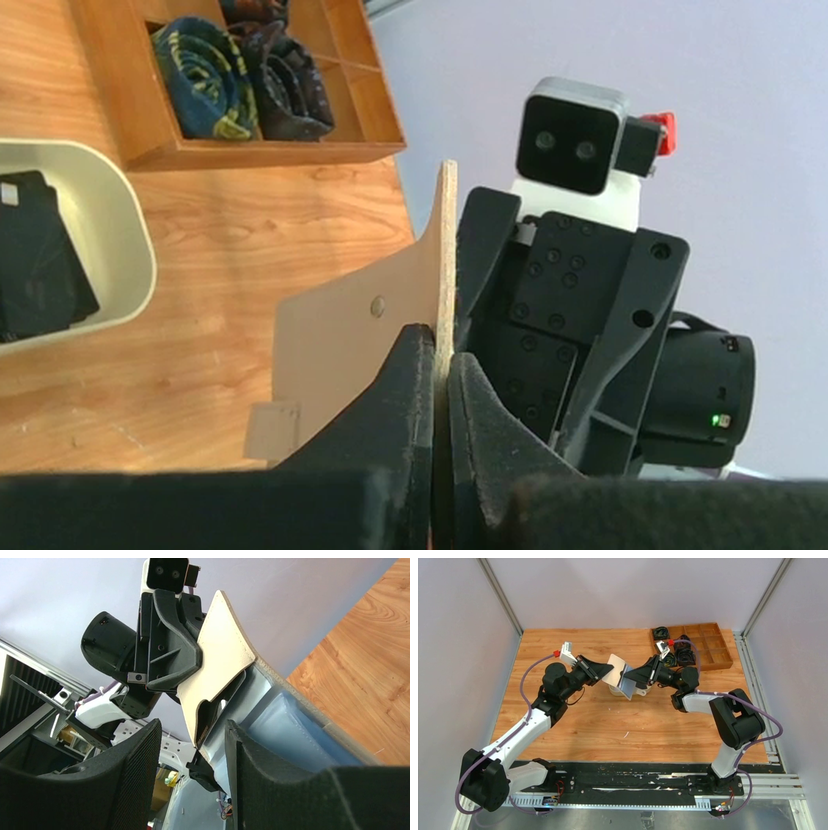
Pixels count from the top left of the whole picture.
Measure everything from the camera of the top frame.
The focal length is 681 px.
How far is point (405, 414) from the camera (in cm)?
10.1
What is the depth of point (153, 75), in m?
0.42
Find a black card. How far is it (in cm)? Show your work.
Position in the image: (14, 254)
Endpoints: (10, 180), (22, 334)
Size in pixels = √((22 - 10)² + (334 - 180)²) = 154 px
Real size ≈ 8.4 cm
Distance from the camera = focal length · real size / size in pixels = 681 · 8.4 / 154 = 37.1 cm
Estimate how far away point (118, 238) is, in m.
0.39
